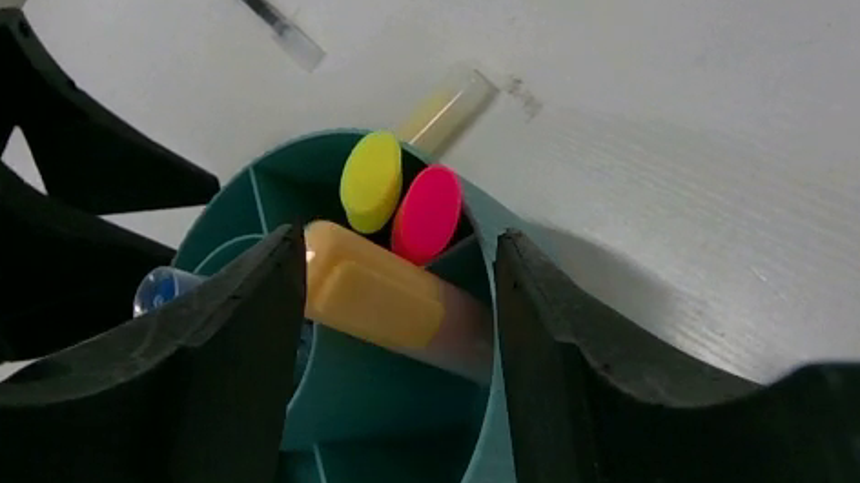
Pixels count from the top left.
Query: If the end effector travels 0.05 m straight along where it's pointed, does it stop short of the pink marker at x=429, y=215? Answer yes or no.
Result: No.
Query: What lateral offset separates the pink marker at x=429, y=215 from the gripper's fingertips (m)? Digits only. Use signs: + is right.
Result: 0.007
Query: how much left or right till im lined up with the teal organiser at x=396, y=480
Measure in m. Digits only. Count right as positive.
Result: -0.004
